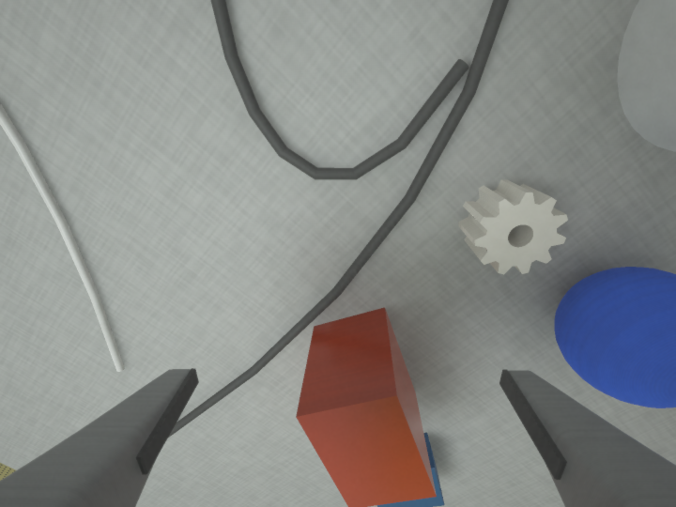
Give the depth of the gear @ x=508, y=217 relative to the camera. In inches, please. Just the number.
4.9
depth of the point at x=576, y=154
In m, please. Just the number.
0.134
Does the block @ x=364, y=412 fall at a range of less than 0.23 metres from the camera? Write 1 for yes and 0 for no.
1
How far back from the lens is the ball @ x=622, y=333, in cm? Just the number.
11.8
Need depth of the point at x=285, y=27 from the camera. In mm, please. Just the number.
121
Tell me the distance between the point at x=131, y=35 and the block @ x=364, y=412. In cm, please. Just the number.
17.2
